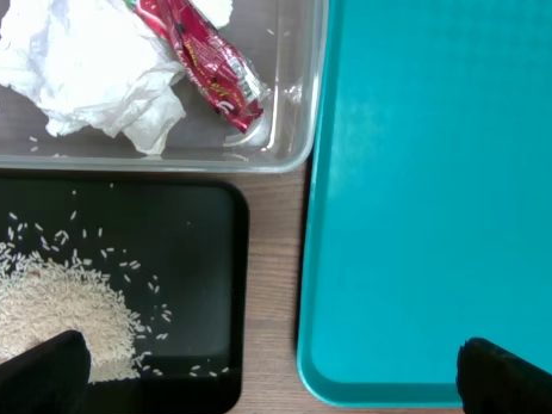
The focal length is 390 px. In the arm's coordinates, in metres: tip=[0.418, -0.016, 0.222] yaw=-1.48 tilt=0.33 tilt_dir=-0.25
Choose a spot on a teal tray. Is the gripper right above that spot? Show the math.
Teal tray: pixel (484, 155)
Where the gripper would land: (242, 218)
Gap right in the image ≈ 0.207 m
Gap up in the image ≈ 0.053 m
Image right, in the arm's axes = (cos(yaw), sin(yaw)) = (cos(-1.48), sin(-1.48)) = (0.091, -0.996)
Image up, in the arm's axes = (-sin(yaw), cos(yaw)) = (0.996, 0.091)
Move = gap right * image right + gap up * image up = 0.207 * (0.091, -0.996) + 0.053 * (0.996, 0.091) = (0.072, -0.201) m
Target = tip + move = (0.418, -0.016) + (0.072, -0.201) = (0.490, -0.217) m
Distance to move = sqrt(0.072^2 + (-0.201)^2) = 0.214 m
Lined up (within 0.02 m)? 0.214 >= 0.02, so no
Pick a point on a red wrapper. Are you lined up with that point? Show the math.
Red wrapper: pixel (224, 78)
Where the gripper would land: (242, 218)
Gap right in the image ≈ -0.013 m
Gap up in the image ≈ 0.103 m
Image right, in the arm's axes = (cos(yaw), sin(yaw)) = (cos(-1.48), sin(-1.48)) = (0.091, -0.996)
Image up, in the arm's axes = (-sin(yaw), cos(yaw)) = (0.996, 0.091)
Move = gap right * image right + gap up * image up = -0.013 * (0.091, -0.996) + 0.103 * (0.996, 0.091) = (0.101, 0.022) m
Target = tip + move = (0.418, -0.016) + (0.101, 0.022) = (0.519, 0.006) m
Distance to move = sqrt(0.101^2 + 0.022^2) = 0.103 m
Lined up (within 0.02 m)? 0.103 >= 0.02, so no
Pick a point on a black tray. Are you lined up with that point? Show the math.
Black tray: pixel (177, 221)
Where the gripper would land: (242, 218)
Gap right in the image ≈ -0.052 m
Gap up in the image ≈ -0.002 m
Image right, in the arm's axes = (cos(yaw), sin(yaw)) = (cos(-1.48), sin(-1.48)) = (0.091, -0.996)
Image up, in the arm's axes = (-sin(yaw), cos(yaw)) = (0.996, 0.091)
Move = gap right * image right + gap up * image up = -0.052 * (0.091, -0.996) + (-0.002) * (0.996, 0.091) = (-0.007, 0.052) m
Target = tip + move = (0.418, -0.016) + (-0.007, 0.052) = (0.411, 0.036) m
Distance to move = sqrt((-0.007)^2 + 0.052^2) = 0.052 m
Lined up (within 0.02 m)? 0.052 >= 0.02, so no
